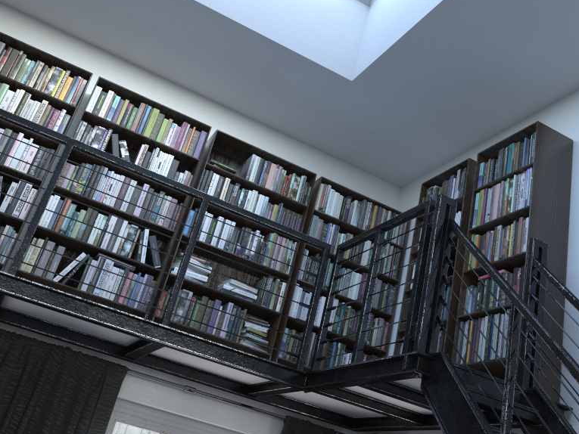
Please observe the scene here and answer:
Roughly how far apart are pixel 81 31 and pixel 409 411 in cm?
350

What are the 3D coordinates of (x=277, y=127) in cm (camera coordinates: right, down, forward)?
(-10, -74, 548)

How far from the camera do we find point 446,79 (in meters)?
4.40

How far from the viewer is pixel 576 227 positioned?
375cm

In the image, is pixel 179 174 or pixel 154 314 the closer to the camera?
pixel 154 314

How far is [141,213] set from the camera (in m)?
4.58

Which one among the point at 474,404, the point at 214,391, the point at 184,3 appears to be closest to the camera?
the point at 474,404

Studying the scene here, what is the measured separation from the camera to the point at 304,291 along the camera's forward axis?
16.8ft

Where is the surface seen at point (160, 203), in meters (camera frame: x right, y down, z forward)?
(-0.89, -0.10, 4.66)

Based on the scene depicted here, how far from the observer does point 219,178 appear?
16.1 ft

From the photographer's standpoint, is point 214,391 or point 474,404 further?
point 214,391

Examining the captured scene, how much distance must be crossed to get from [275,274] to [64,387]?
5.18ft

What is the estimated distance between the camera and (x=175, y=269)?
458 centimetres

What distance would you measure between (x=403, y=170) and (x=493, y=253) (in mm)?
1838

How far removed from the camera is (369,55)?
4.53m

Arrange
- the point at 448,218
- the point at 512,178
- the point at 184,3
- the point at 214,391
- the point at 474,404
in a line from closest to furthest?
the point at 474,404, the point at 448,218, the point at 512,178, the point at 184,3, the point at 214,391

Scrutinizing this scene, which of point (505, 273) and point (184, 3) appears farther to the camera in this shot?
point (184, 3)

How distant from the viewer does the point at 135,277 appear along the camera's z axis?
444cm

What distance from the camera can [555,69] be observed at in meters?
4.06

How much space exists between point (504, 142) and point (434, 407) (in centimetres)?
199

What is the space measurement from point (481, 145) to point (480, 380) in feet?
7.69

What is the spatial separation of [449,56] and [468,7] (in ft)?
1.48

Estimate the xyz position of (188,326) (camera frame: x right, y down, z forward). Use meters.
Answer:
(-0.66, 0.71, 4.47)
